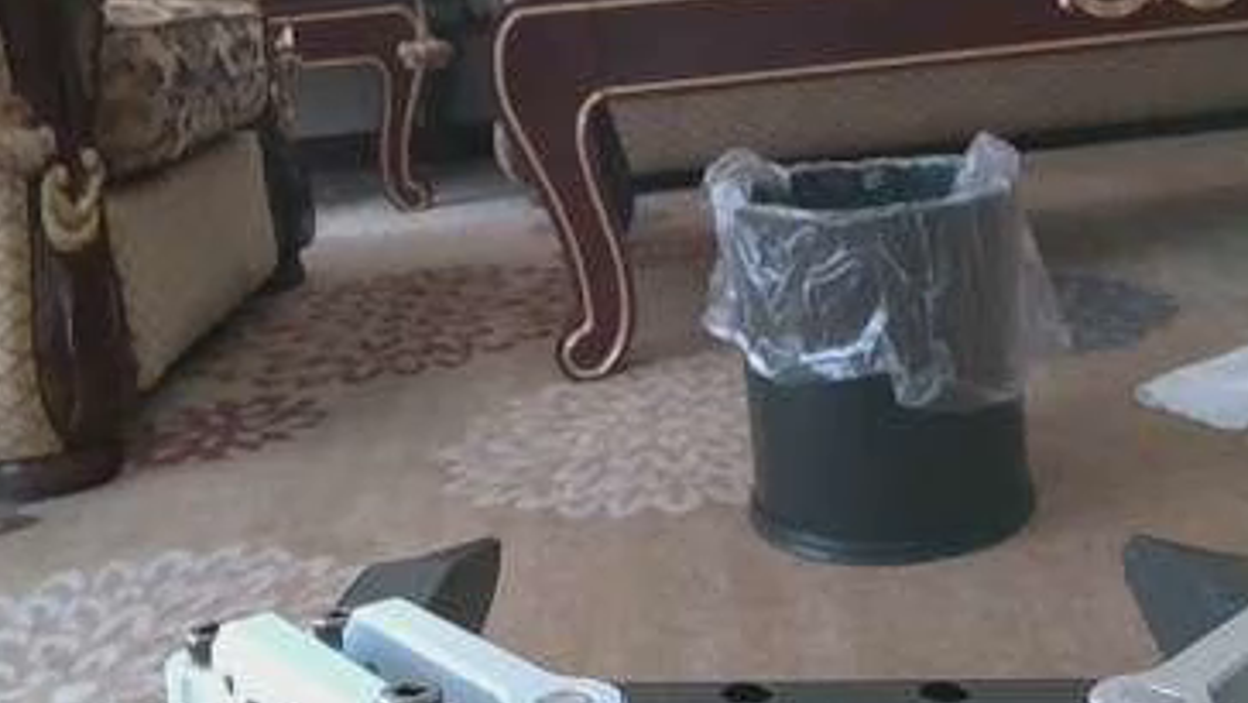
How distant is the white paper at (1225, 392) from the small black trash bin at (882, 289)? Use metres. 0.460 meters.
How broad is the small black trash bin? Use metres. 0.234 meters.
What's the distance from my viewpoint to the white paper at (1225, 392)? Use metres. 1.234 meters.
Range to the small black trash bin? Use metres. 0.944 meters.
